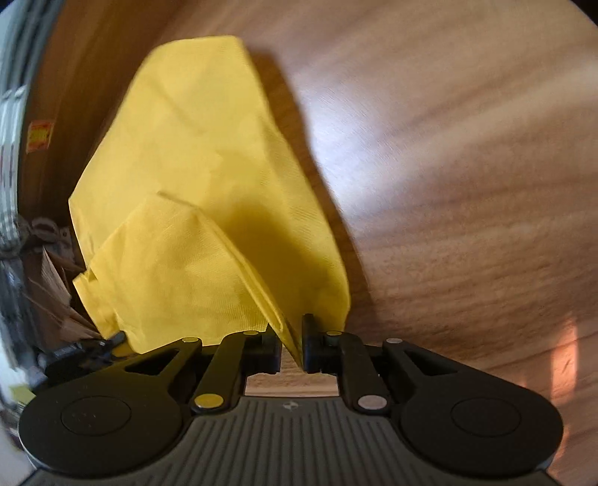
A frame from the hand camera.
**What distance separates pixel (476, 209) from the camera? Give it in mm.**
135

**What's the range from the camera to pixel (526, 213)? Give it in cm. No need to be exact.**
12

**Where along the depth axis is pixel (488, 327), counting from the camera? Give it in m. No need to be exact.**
0.14

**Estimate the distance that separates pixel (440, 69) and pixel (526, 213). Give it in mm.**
100

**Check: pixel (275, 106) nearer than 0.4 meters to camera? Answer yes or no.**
Yes.

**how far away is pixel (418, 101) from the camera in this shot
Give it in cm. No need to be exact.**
14

